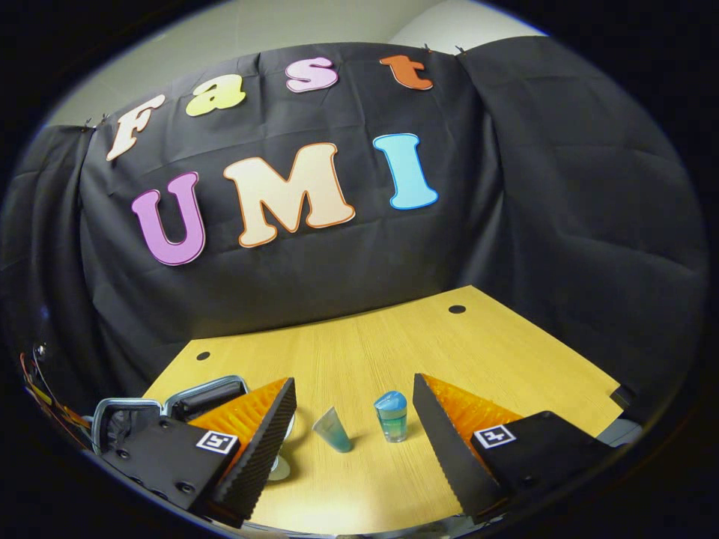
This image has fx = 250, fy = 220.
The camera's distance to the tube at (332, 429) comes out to 0.273m.
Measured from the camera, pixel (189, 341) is 0.727m away.
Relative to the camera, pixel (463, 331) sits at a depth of 0.605m.
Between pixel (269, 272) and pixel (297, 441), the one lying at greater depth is pixel (269, 272).
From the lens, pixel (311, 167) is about 0.681m away.
